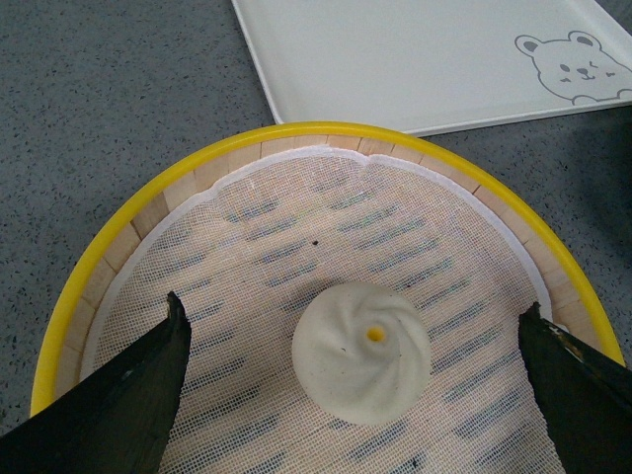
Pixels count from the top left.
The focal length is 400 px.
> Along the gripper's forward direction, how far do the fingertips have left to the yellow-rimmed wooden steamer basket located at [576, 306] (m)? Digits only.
0.060
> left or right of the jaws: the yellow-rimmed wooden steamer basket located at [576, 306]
right
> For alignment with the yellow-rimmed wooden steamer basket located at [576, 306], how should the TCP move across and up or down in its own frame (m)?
right 0.109 / down 0.044
